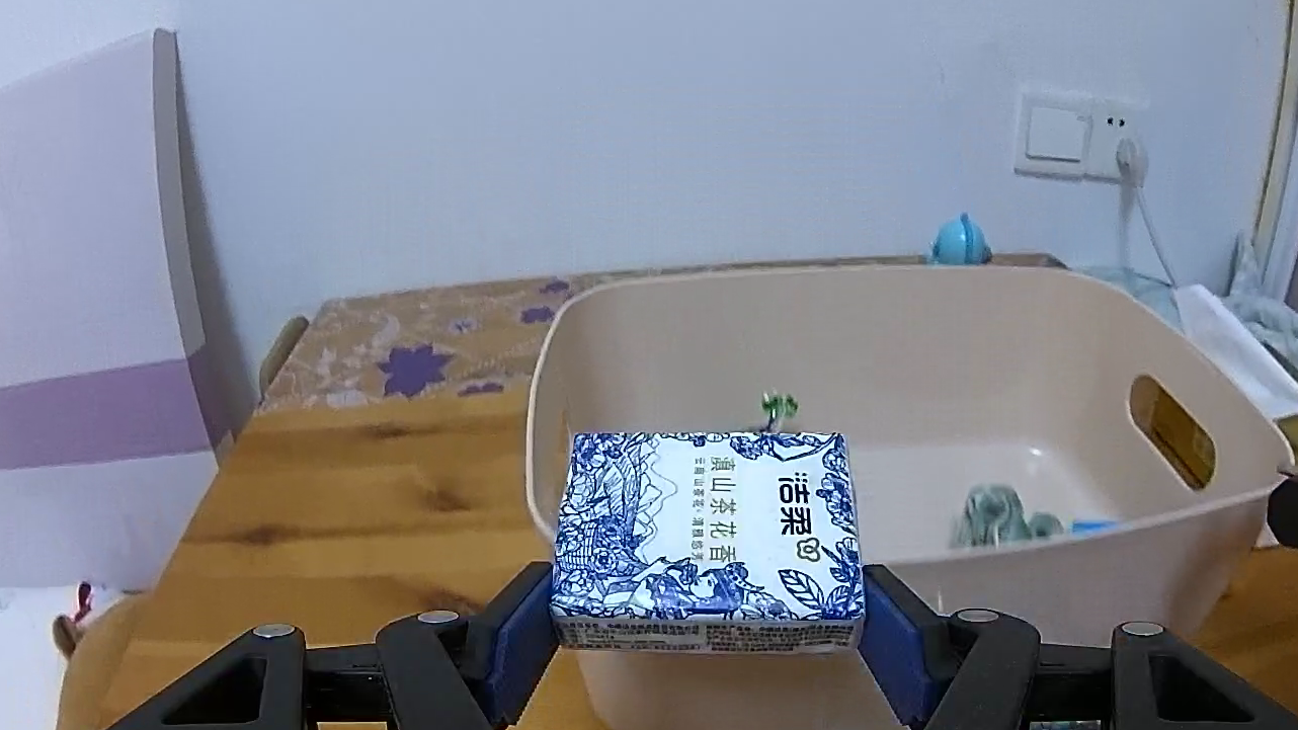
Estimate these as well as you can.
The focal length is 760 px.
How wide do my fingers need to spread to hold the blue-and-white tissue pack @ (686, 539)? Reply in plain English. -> In reality, the blue-and-white tissue pack @ (686, 539) is 59mm wide.
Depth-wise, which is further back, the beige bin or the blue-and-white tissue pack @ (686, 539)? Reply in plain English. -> In this photo, of the beige bin and the blue-and-white tissue pack @ (686, 539), the more distant one is the beige bin.
